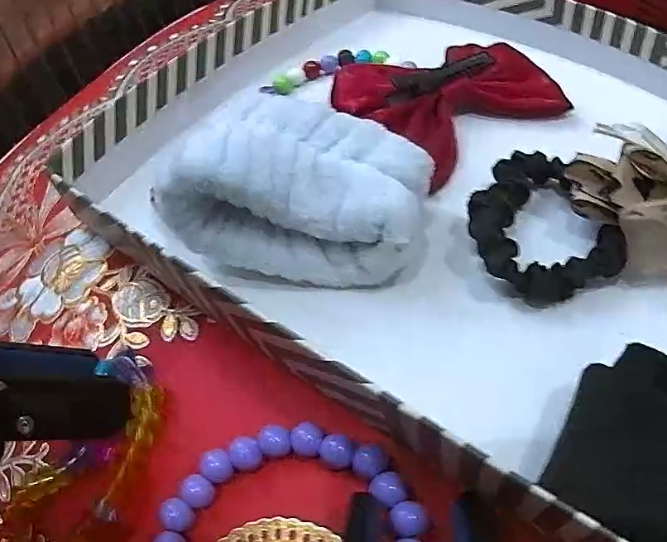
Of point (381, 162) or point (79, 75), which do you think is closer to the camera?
point (381, 162)

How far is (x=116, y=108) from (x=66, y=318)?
0.095 m

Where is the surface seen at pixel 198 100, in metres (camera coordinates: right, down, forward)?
(-0.069, -0.088, 0.243)

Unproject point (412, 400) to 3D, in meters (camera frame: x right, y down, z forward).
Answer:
(0.022, 0.036, 0.137)

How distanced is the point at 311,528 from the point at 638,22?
0.353 m

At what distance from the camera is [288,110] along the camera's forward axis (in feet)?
0.525

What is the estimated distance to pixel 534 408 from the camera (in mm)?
129

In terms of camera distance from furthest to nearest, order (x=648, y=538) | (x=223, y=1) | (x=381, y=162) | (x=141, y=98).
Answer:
(x=223, y=1) > (x=141, y=98) > (x=381, y=162) > (x=648, y=538)

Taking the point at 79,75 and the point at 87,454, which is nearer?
the point at 87,454

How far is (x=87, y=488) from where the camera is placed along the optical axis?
0.139 metres

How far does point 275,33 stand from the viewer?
0.260 metres

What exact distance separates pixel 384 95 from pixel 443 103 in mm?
24

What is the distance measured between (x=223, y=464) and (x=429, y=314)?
76 millimetres

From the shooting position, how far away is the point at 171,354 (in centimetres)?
16.4

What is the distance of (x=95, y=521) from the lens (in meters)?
0.132

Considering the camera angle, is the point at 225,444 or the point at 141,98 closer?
the point at 225,444

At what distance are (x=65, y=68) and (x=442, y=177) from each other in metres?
0.410

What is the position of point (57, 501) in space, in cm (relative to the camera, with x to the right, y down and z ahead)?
(-9.4, 6.9, 13.8)

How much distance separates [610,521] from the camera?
0.287 feet

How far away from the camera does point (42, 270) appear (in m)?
0.208

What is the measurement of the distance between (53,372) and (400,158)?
11.8 cm

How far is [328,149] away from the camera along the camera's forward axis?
15.6 cm

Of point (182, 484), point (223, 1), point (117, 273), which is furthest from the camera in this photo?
point (223, 1)
